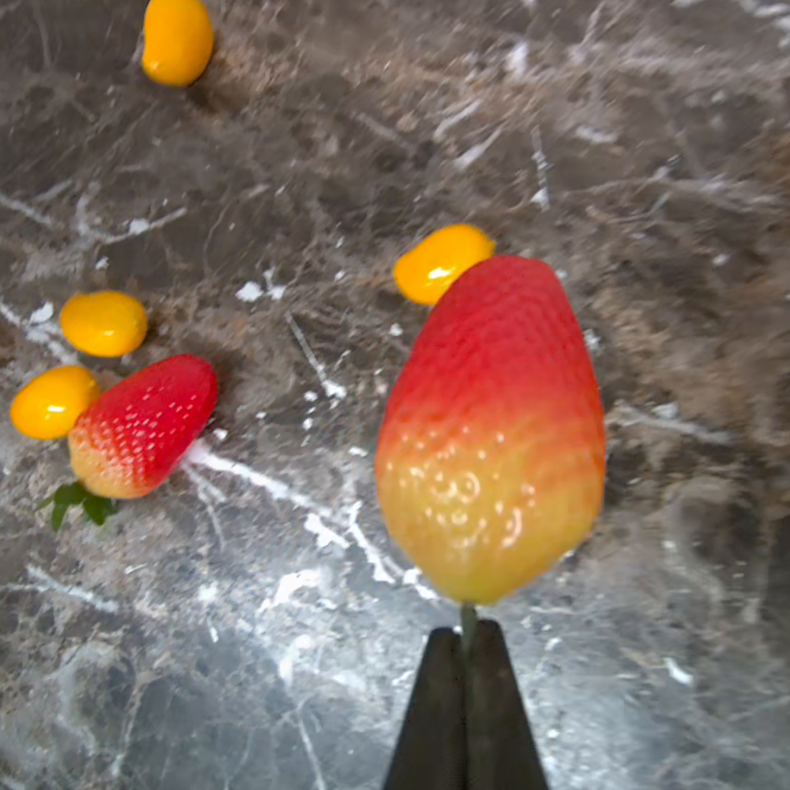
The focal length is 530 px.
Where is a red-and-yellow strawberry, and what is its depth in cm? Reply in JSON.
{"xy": [133, 435], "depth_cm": 19.8}
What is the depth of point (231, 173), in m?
0.24
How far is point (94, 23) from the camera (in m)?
0.26
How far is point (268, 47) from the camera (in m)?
0.24
